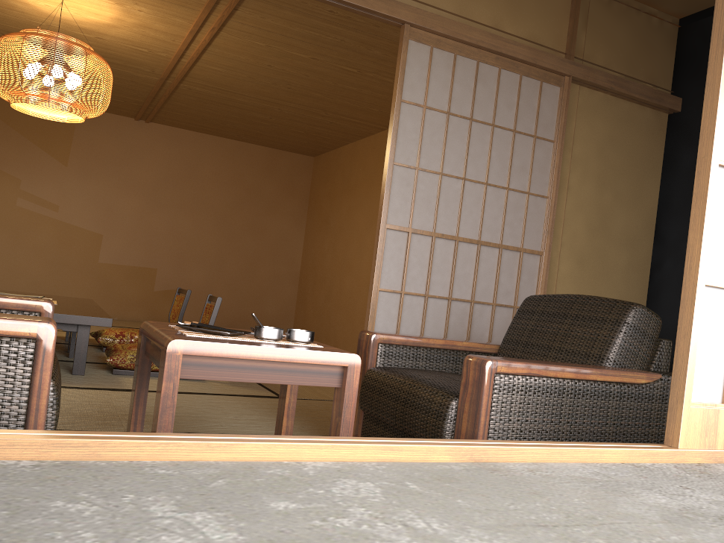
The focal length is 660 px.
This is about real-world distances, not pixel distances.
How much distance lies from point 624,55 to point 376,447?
3314 mm

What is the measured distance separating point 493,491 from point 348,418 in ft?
2.70

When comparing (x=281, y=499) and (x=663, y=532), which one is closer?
(x=281, y=499)

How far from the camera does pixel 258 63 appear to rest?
18.3ft

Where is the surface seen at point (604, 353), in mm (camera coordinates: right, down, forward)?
(845, 288, 2308)

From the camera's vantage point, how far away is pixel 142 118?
322 inches

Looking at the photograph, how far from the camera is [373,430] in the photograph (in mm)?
2469

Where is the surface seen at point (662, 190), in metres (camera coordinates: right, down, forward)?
(1.91, -0.51, 4.24)

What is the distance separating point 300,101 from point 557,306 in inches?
179

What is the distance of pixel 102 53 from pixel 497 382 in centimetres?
524

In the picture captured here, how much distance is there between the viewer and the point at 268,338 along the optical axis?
6.23 ft

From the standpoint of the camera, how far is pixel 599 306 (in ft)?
8.06

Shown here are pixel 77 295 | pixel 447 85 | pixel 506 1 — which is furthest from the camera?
pixel 77 295

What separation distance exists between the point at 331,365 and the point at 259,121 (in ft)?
20.2

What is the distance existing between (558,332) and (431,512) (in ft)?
5.76

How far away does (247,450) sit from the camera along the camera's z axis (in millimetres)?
1075

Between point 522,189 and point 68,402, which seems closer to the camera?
point 68,402

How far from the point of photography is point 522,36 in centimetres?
343

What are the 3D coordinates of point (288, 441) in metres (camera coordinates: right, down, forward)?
(-0.13, 0.29, 1.12)

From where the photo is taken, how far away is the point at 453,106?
428cm

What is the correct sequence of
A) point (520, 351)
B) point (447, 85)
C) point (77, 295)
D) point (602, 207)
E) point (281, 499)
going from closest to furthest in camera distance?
point (281, 499)
point (520, 351)
point (602, 207)
point (447, 85)
point (77, 295)

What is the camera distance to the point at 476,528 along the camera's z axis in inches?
34.6
